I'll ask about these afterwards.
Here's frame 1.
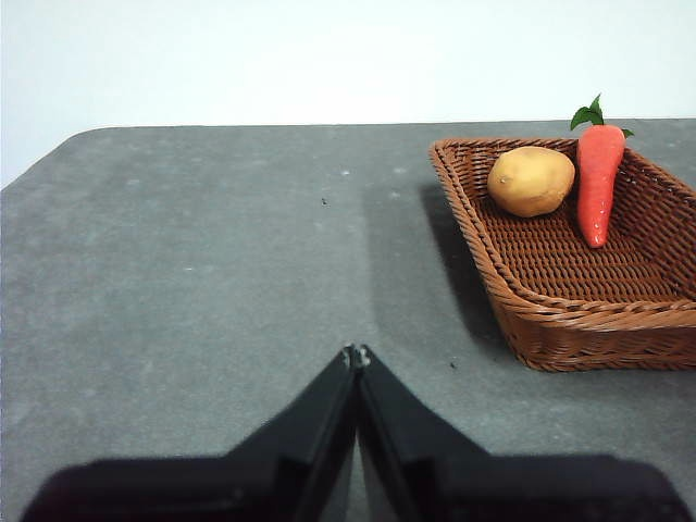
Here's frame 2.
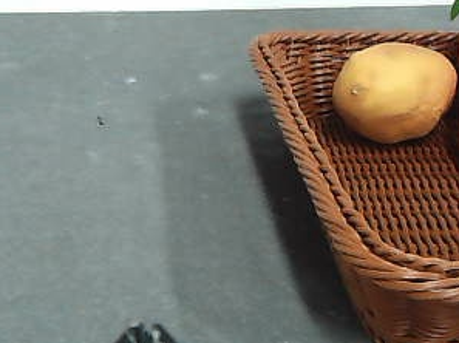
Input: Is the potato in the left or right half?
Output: Right
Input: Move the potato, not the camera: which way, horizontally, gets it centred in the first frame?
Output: Left
